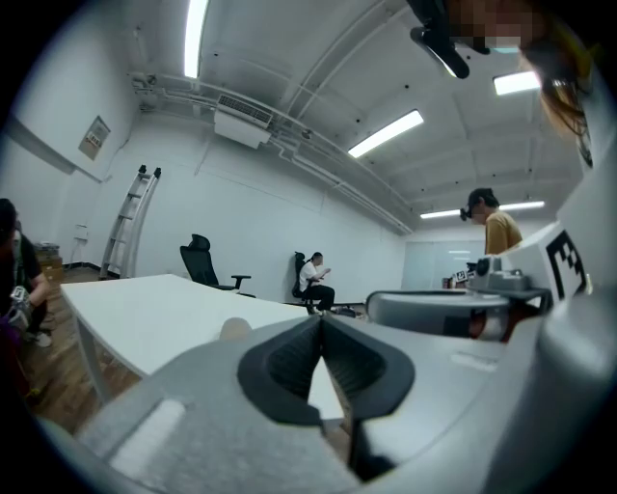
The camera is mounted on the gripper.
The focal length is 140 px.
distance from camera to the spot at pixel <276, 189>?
261 centimetres
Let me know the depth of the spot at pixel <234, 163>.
221 centimetres
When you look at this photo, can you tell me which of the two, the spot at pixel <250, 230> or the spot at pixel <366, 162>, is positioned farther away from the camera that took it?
the spot at pixel <366, 162>
